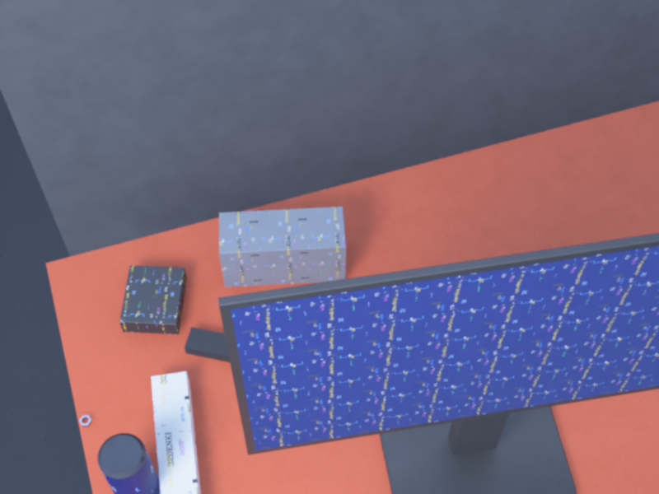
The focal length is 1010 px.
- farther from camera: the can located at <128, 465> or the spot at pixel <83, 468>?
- The spot at pixel <83, 468>
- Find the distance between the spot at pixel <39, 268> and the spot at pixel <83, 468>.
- Approximately 50cm
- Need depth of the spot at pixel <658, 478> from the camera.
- Approximately 123cm
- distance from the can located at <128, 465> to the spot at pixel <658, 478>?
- Approximately 64cm
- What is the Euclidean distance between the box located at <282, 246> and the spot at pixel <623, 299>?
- Approximately 51cm
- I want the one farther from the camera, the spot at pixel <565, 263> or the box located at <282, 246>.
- The box located at <282, 246>
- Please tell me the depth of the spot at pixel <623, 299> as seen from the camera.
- Approximately 92cm
